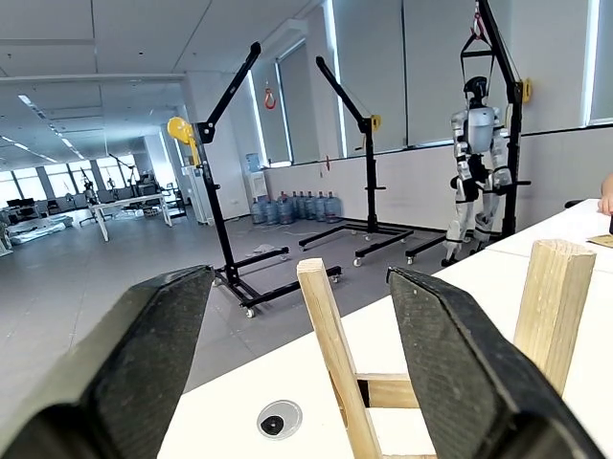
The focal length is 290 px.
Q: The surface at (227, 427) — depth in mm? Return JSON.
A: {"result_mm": 336}
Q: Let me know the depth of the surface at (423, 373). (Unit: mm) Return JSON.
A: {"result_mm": 75}
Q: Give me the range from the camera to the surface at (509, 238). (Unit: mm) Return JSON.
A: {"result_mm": 700}
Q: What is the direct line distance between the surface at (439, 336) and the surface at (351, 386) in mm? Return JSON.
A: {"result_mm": 91}
